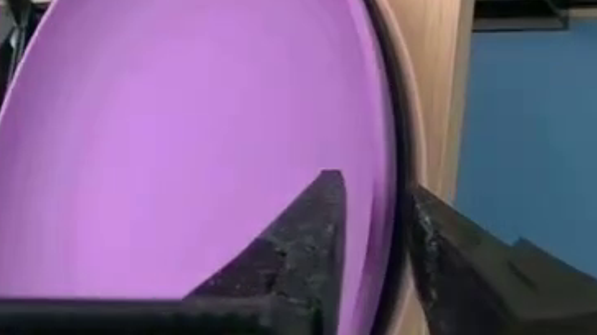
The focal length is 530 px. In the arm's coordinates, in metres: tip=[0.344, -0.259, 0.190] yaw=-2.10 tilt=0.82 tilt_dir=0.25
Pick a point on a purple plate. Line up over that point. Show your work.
Purple plate: at (199, 92)
Where the gripper would land: (370, 189)
Offset right in the picture: about -0.089 m
Offset up in the picture: about 0.036 m
Picture right, in the arm's axes = (cos(yaw), sin(yaw)) = (cos(-2.10), sin(-2.10)) = (-0.505, -0.863)
Picture up, in the arm's axes = (-sin(yaw), cos(yaw)) = (0.863, -0.505)
Move = offset right * picture right + offset up * picture up = -0.089 * (-0.505, -0.863) + 0.036 * (0.863, -0.505) = (0.076, 0.059) m
Target = tip + move = (0.344, -0.259) + (0.076, 0.059) = (0.420, -0.200) m
Length of the move = sqrt(0.076^2 + 0.059^2) = 0.096 m
Lined up before the move (within 0.02 m)? 0.096 >= 0.02, so no
